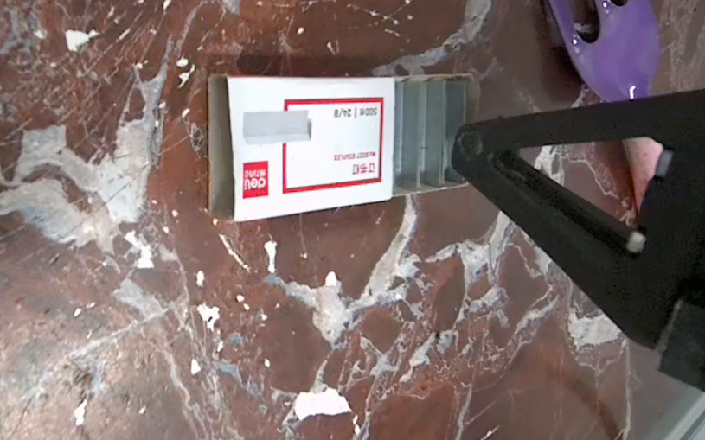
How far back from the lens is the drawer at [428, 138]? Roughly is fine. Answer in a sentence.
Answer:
The drawer at [428, 138] has a depth from the camera of 23 centimeters.
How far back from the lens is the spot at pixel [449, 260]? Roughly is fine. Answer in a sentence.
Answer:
The spot at pixel [449, 260] has a depth from the camera of 26 centimeters.
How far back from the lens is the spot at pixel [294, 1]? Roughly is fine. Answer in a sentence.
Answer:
The spot at pixel [294, 1] has a depth from the camera of 19 centimeters.
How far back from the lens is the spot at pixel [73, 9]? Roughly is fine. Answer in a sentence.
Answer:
The spot at pixel [73, 9] has a depth from the camera of 13 centimeters.
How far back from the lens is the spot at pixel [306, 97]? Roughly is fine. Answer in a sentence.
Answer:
The spot at pixel [306, 97] has a depth from the camera of 18 centimeters.
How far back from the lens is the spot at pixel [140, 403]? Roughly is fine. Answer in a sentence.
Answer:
The spot at pixel [140, 403] has a depth from the camera of 17 centimeters.
